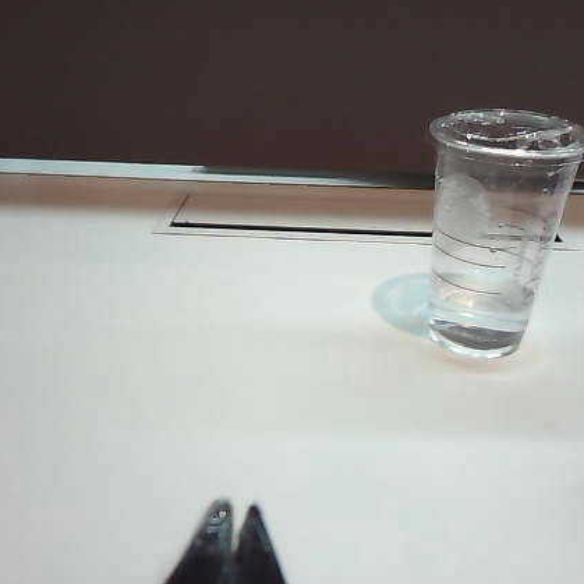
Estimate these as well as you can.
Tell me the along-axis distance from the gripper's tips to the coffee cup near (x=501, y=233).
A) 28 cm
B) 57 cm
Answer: A
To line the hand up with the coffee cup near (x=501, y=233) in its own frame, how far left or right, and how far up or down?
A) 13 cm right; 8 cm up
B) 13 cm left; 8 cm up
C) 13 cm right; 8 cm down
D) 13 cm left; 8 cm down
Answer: C
